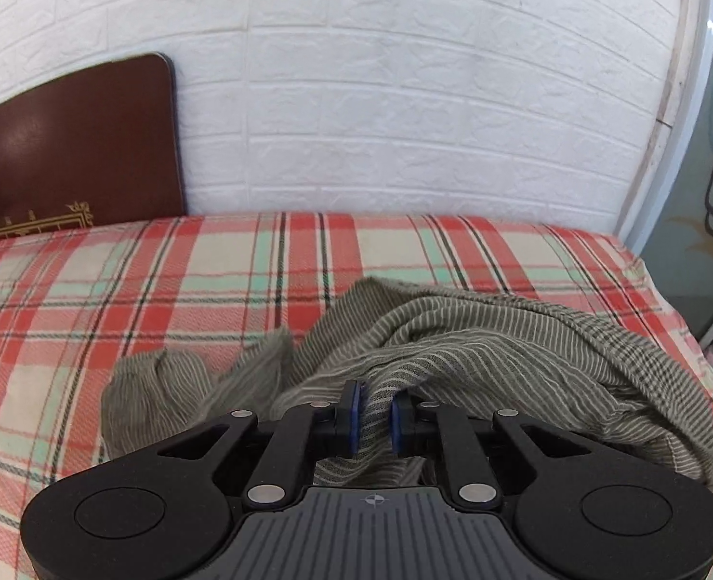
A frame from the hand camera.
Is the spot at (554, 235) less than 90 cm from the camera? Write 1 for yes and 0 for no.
1
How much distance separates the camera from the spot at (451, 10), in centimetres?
Close to 34.6 cm.
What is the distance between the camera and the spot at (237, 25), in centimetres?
I'd say 33.5 cm.
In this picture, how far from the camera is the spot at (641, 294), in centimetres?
It's 40.3 cm away.
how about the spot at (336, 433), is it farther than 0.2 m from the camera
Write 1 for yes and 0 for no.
0
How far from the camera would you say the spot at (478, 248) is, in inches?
17.3 in, roughly.
